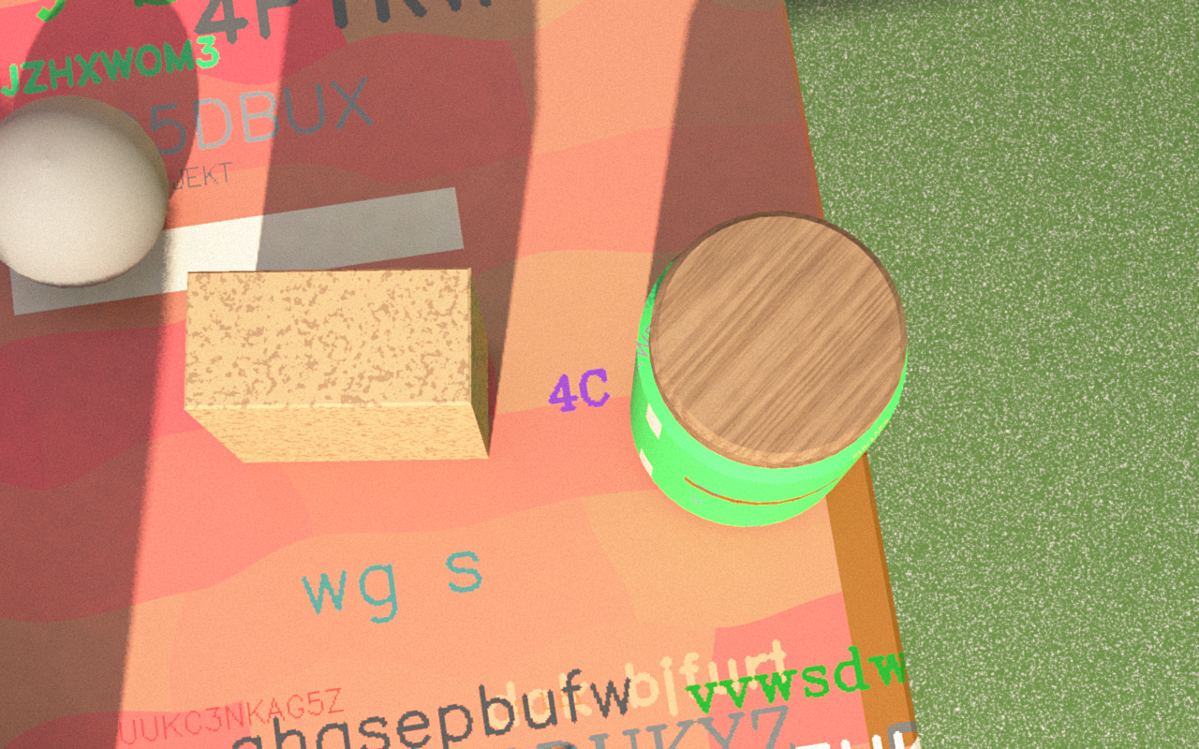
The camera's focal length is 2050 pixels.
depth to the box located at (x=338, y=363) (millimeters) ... 527
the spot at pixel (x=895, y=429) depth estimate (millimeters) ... 1396
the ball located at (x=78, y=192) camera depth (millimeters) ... 577
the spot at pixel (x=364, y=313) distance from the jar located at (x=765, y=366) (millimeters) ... 106
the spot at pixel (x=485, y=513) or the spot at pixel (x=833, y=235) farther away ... spot at pixel (x=485, y=513)
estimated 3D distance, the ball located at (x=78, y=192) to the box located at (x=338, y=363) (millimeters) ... 106
